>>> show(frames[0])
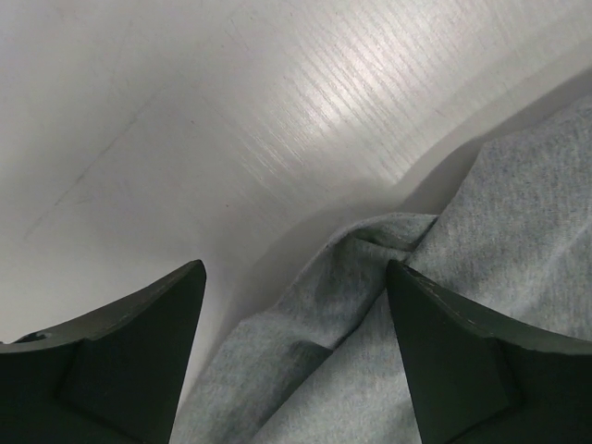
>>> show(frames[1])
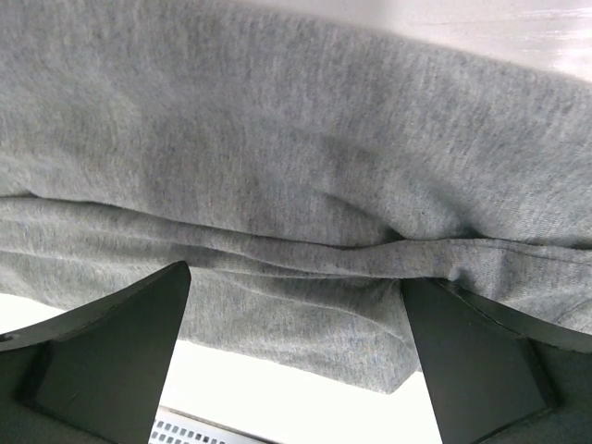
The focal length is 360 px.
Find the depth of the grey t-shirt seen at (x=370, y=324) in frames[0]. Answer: 15.1 cm
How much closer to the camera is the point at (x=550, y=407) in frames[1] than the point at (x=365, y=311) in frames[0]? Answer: 9.1 cm
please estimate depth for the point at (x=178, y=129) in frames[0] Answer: 13.6 cm
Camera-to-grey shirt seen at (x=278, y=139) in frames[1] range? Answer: 11.9 cm
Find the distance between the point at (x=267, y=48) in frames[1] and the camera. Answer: 9.6 cm
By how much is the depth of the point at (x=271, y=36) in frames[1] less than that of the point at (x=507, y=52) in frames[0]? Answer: 4.1 cm
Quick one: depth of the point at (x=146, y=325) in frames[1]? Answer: 10.9 cm
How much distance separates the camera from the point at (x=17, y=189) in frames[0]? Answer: 13.9 cm
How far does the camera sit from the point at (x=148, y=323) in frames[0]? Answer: 9.6 cm
